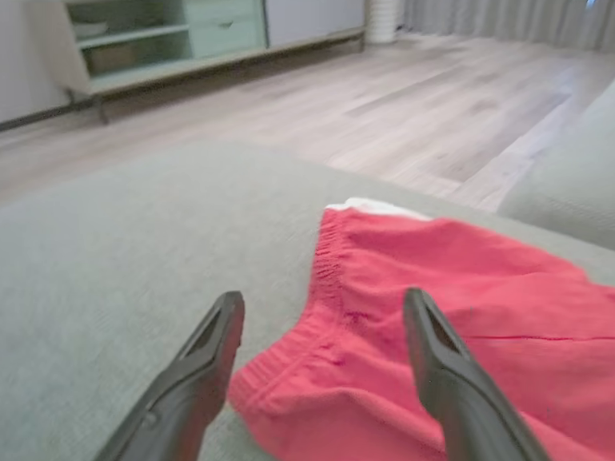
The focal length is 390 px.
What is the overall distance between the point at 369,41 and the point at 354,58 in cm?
51.2

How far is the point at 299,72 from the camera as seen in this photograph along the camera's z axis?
8.297 feet

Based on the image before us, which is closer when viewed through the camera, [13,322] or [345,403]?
[345,403]

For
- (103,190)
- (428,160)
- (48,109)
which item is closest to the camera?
(103,190)

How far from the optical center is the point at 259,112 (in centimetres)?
190.8

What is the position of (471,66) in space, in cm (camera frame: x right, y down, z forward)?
(100.4, -99.9, 248.5)

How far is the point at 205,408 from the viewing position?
0.077 meters

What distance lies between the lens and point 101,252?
0.332 metres

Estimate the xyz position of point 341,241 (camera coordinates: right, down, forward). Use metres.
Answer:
(0.022, 0.007, 0.249)

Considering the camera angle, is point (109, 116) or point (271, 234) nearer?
point (271, 234)

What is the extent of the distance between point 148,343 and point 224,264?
0.083 metres

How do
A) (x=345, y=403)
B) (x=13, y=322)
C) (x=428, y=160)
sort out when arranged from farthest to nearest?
(x=428, y=160) > (x=13, y=322) > (x=345, y=403)

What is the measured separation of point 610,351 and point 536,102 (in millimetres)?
2027

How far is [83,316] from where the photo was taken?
0.267m

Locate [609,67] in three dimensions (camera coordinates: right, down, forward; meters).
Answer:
(1.824, -0.987, 2.387)

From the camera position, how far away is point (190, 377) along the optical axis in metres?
0.077

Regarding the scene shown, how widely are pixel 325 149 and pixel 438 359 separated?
4.744 ft

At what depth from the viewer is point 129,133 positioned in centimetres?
174.4

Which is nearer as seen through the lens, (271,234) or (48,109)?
(271,234)

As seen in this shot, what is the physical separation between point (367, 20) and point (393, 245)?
9.767 feet

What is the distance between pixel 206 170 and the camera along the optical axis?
47.5cm

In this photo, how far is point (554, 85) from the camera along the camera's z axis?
209.4 cm

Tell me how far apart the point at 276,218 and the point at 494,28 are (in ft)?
11.881
